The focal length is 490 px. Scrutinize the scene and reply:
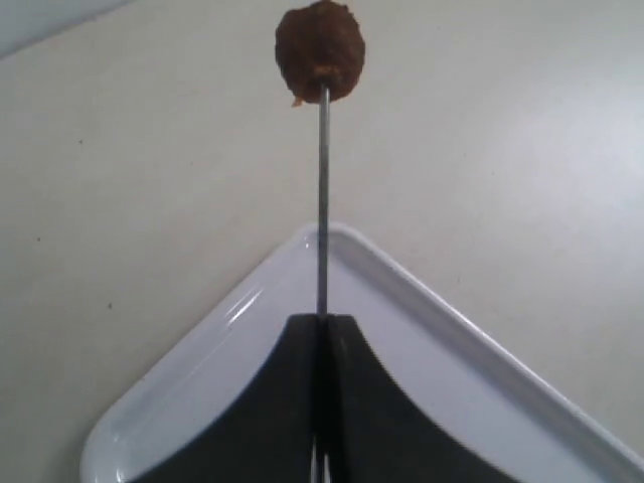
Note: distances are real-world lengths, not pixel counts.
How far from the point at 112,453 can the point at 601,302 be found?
0.300m

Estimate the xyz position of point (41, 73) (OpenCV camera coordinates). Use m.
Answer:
(-0.189, -0.099, 0.341)

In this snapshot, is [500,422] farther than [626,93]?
No

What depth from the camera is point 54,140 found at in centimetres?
31.7

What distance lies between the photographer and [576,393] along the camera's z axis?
29.3 cm

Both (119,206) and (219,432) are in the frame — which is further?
(119,206)

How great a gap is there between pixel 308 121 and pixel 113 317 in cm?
18.4

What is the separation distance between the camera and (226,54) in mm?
377

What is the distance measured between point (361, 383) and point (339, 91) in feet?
0.208

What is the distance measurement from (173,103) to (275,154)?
80 millimetres

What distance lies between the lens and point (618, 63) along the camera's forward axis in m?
0.448

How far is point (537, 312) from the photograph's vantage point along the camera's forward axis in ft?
1.030

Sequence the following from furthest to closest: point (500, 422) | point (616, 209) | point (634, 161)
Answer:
point (634, 161) > point (616, 209) > point (500, 422)

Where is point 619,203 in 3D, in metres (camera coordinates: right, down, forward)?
(0.221, -0.011, 0.369)

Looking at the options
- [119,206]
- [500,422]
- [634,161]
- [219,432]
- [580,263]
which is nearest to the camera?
[219,432]

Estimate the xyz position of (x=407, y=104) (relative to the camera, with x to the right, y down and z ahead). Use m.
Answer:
(0.067, -0.089, 0.382)

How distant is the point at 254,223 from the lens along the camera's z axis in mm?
310

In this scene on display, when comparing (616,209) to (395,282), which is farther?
(616,209)

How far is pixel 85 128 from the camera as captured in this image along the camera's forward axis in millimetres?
324

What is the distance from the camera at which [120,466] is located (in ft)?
0.767

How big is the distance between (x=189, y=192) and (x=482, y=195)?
0.201m

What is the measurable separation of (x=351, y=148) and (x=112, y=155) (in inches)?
6.27

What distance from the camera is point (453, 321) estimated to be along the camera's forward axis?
29.5 centimetres
